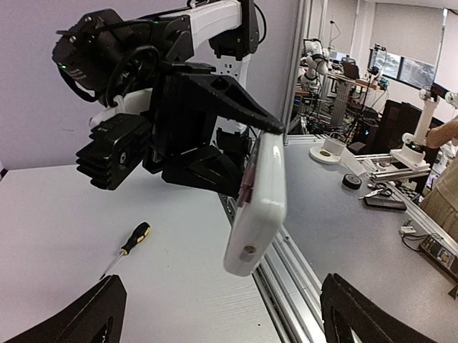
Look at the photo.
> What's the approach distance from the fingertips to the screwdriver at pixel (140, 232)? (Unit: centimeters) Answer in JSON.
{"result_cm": 30.1}
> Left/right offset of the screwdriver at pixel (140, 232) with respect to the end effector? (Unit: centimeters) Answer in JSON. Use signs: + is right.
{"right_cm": -16.6}
